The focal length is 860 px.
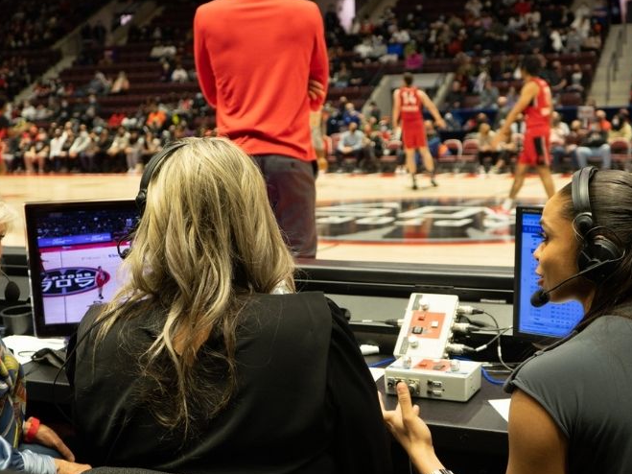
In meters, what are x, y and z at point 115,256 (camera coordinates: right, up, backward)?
(-0.65, -0.06, -2.79)

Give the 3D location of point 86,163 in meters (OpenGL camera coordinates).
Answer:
(-4.48, 1.44, -16.83)

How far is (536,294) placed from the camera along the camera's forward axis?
5.62 feet

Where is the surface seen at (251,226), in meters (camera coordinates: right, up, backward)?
(-0.11, 0.02, -1.51)

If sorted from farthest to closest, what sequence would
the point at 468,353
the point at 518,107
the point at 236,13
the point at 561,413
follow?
1. the point at 518,107
2. the point at 236,13
3. the point at 468,353
4. the point at 561,413

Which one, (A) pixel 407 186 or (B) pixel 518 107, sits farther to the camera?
(A) pixel 407 186

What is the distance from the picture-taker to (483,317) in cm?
302

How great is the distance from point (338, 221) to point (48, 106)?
48.4ft

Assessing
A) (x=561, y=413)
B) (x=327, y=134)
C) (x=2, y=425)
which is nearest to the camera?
(x=561, y=413)

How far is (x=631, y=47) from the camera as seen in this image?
17.8 metres

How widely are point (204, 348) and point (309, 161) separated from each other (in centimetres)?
208

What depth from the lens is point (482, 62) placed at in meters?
17.0

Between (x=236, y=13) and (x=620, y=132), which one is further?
(x=620, y=132)

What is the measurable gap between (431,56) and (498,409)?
17.3 m

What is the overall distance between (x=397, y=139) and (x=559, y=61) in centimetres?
446

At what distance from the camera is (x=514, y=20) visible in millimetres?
18681

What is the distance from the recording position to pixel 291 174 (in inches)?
131

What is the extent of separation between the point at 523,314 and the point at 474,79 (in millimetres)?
14811

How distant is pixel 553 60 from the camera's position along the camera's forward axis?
16808mm

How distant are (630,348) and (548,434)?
18 cm

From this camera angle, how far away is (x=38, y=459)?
1.87 meters

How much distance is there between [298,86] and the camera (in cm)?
331

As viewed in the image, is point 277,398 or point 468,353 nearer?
point 277,398
